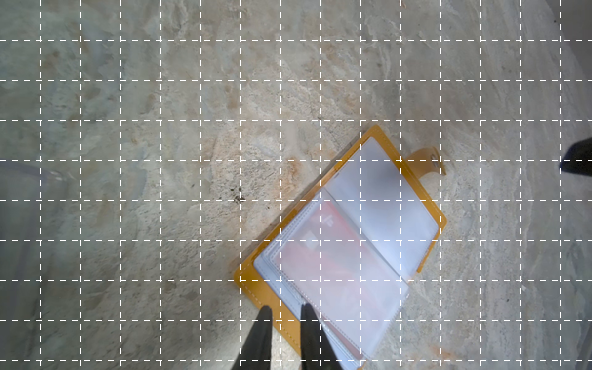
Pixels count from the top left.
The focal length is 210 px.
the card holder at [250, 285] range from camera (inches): 4.9
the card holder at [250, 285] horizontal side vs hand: left
